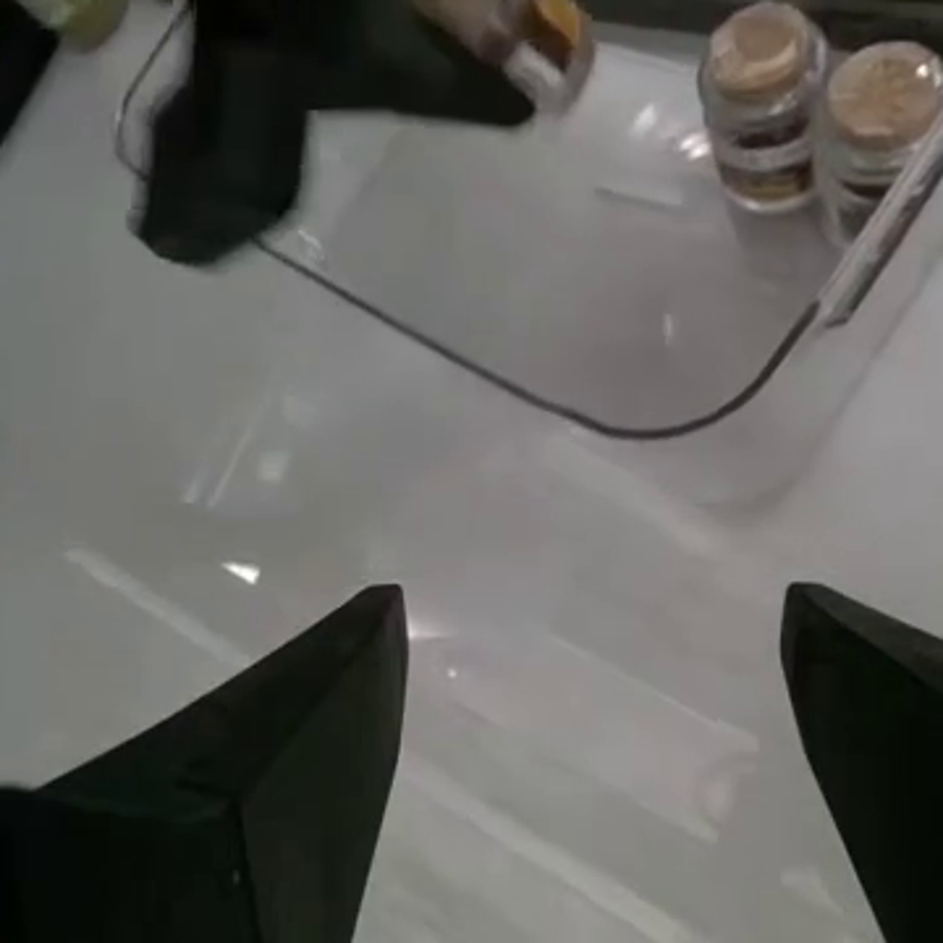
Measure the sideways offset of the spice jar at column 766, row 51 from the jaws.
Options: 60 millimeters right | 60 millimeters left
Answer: 60 millimeters right
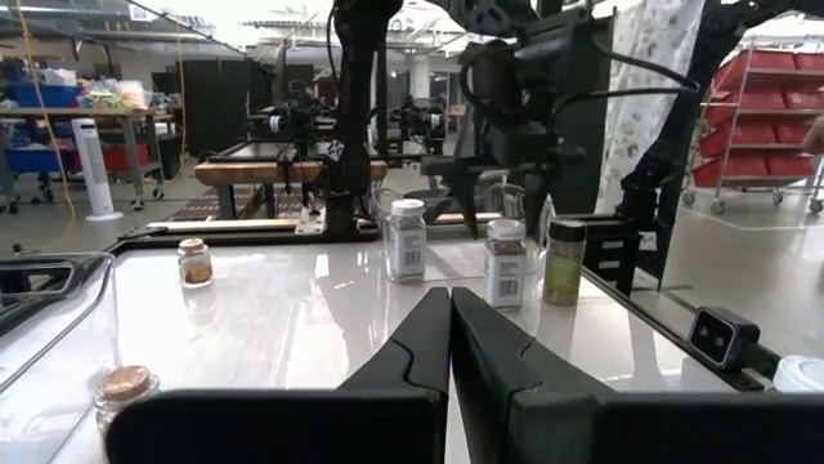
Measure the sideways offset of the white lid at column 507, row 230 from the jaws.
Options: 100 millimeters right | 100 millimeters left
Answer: 100 millimeters right
